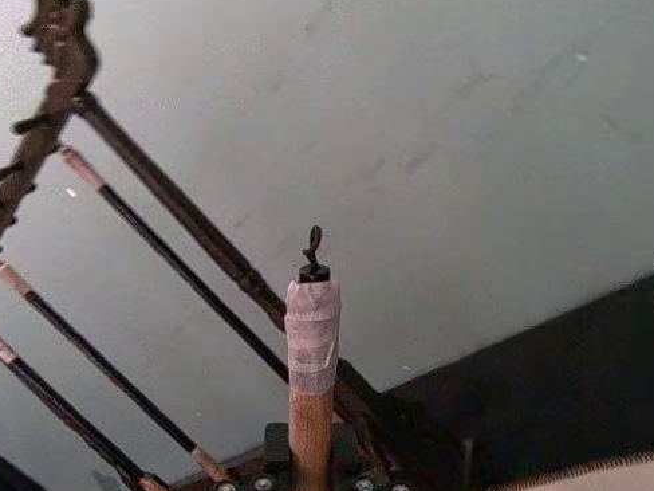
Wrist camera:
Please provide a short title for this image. Taped Wooden Rod Before a Dark Frame
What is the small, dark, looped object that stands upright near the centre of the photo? A metal hook or eyelet
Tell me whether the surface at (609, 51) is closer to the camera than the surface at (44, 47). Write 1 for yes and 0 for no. 0
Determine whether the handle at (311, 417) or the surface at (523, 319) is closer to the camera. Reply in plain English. That's the handle at (311, 417).
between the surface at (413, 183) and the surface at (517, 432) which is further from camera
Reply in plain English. Probably the surface at (413, 183).
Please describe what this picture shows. A wooden rod with pale tape around its upper end and a dark metal loop at its tip stands in front of a dark rack-like frame and several dark rods with pale ends, against a plain greyish surface.
